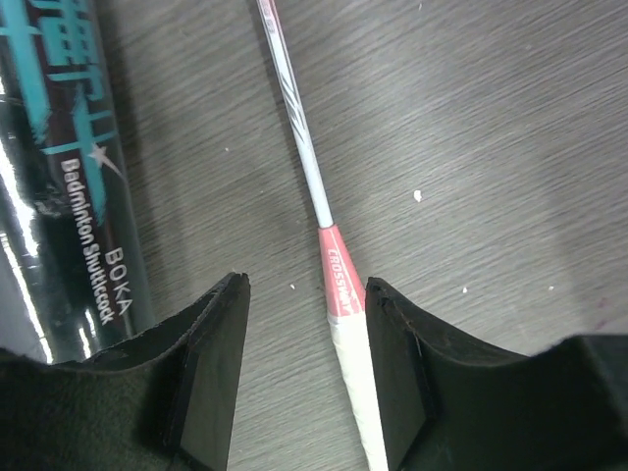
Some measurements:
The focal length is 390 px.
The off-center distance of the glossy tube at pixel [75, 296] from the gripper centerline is 8.6 centimetres to the left.
